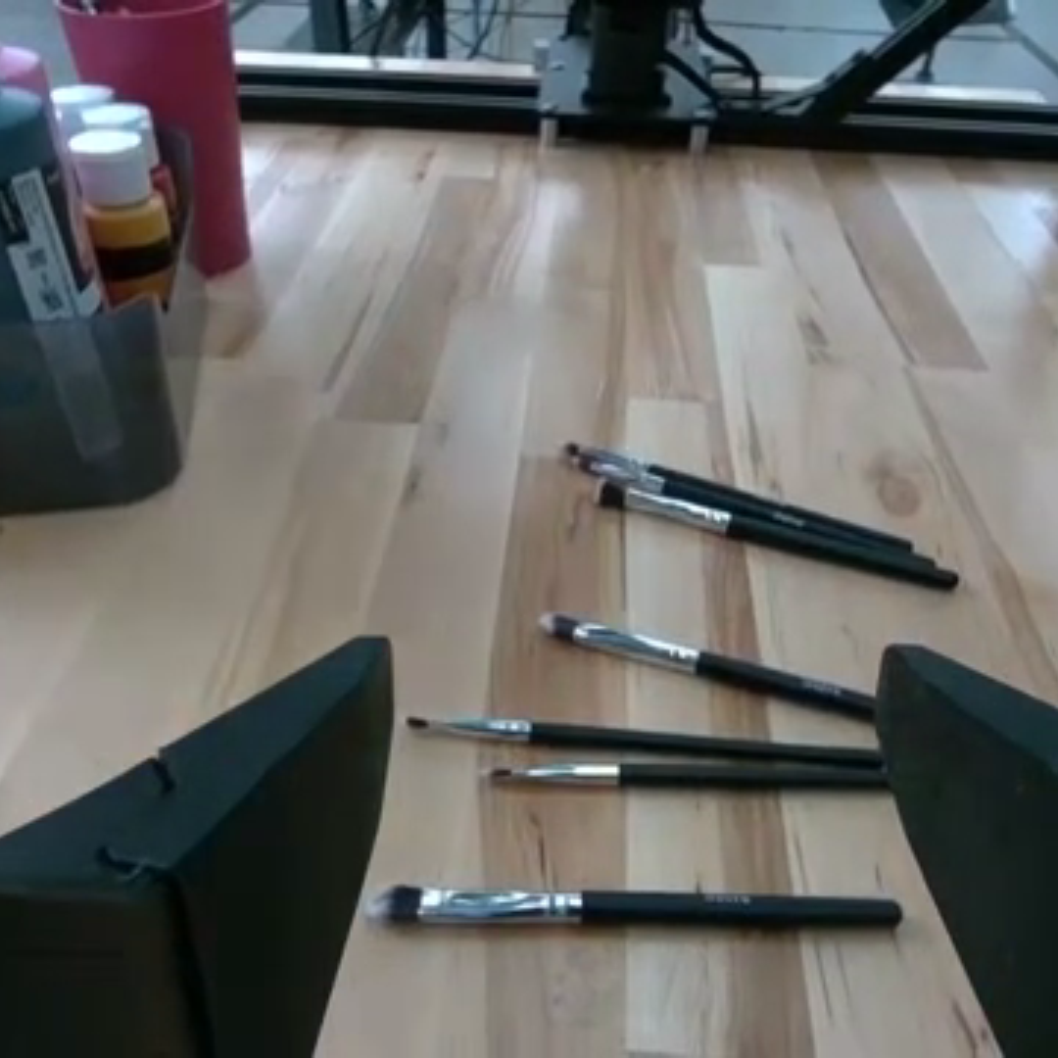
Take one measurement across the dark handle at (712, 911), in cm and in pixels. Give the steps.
Real size: about 8.2 cm
Endpoints: (583, 911), (900, 911)
Size in the image = 900 - 583 = 317 px
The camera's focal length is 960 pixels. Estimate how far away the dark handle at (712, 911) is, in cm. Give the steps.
Distance = focal length * real size / size in the image = 960 * 8.2 / 317 = 24.8 cm
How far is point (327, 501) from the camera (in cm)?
37.1
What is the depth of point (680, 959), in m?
0.238
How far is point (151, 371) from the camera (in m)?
0.342
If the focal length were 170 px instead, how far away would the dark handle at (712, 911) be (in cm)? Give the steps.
Distance = focal length * real size / size in the image = 170 * 8.2 / 317 = 4.4 cm
